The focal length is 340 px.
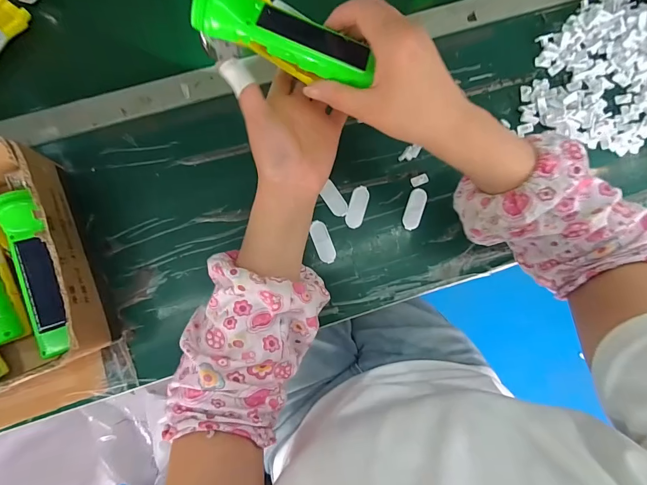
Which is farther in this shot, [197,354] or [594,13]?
[594,13]

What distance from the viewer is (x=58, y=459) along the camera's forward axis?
775 millimetres

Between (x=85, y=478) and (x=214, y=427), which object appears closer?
(x=214, y=427)

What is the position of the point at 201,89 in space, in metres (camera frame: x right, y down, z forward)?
(-0.147, -0.184, 0.413)

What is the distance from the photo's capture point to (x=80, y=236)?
0.356m

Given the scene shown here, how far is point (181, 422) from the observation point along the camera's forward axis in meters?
0.287

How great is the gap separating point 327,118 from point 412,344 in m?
0.318

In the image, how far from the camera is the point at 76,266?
32.6cm

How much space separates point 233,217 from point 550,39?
1.503 feet

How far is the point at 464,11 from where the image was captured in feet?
1.468

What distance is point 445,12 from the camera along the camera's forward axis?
0.450 metres

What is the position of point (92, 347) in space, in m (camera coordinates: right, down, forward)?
(-0.209, 0.095, 0.310)

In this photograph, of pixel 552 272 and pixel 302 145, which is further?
pixel 552 272

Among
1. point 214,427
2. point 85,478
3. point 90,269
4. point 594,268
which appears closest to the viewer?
point 214,427

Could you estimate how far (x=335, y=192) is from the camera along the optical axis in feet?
1.321

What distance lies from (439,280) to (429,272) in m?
0.016

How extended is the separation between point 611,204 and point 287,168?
0.277m

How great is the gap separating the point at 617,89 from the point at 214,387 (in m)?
0.584

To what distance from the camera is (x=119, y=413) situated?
0.779 meters

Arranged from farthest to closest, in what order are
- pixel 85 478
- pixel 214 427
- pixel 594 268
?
pixel 85 478 > pixel 594 268 > pixel 214 427

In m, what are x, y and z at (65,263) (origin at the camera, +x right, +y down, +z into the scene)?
(-0.233, 0.019, 0.309)

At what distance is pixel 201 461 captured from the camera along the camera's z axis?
266mm

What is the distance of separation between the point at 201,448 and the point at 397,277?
0.843 feet
